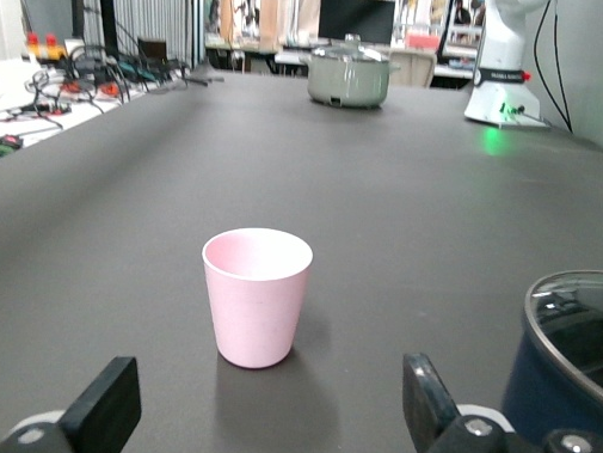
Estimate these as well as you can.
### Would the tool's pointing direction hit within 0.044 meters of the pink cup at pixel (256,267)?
Yes.

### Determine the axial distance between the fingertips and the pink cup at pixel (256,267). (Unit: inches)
7.7

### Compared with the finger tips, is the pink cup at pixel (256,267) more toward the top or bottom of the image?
Top.

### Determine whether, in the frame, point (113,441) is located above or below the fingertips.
Below.

